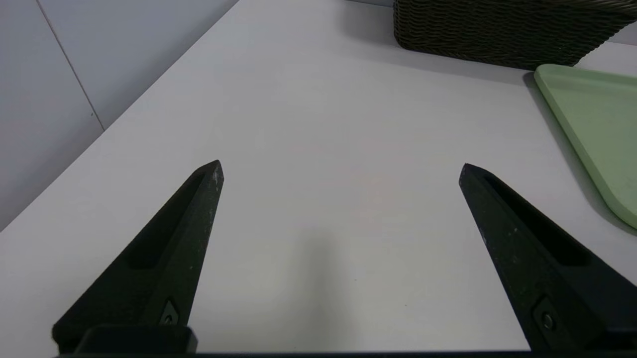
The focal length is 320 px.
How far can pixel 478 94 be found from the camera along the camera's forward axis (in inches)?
14.42

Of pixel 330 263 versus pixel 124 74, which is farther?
pixel 124 74

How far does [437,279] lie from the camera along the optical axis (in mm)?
205

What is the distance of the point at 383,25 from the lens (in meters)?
0.488

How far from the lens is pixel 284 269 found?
202mm

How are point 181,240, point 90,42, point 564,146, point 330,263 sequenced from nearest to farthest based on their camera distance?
point 181,240
point 330,263
point 90,42
point 564,146

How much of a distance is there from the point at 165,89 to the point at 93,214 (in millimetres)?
161

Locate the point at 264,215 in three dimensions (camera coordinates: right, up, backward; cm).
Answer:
(-3.8, -2.5, -22.9)

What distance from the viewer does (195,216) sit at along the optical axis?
94 mm

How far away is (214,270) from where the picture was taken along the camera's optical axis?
7.76 inches

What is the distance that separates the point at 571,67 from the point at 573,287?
464 mm

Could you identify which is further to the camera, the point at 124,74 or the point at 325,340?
the point at 124,74

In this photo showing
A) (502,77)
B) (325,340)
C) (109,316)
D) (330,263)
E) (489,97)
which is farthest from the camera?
(502,77)

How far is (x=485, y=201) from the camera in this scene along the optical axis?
0.107m

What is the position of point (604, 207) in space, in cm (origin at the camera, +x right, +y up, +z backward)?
(23.3, -2.2, -25.8)

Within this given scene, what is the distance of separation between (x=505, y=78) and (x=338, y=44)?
0.217 m

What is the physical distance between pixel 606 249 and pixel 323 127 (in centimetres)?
23.9

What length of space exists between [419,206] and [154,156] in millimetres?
216

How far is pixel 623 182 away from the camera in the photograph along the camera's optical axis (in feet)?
0.906

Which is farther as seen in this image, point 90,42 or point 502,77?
point 502,77

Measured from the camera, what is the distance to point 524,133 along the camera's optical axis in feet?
1.056

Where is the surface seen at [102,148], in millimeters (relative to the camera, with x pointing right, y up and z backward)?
(-178, 27, -263)

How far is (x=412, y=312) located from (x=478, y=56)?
369 mm
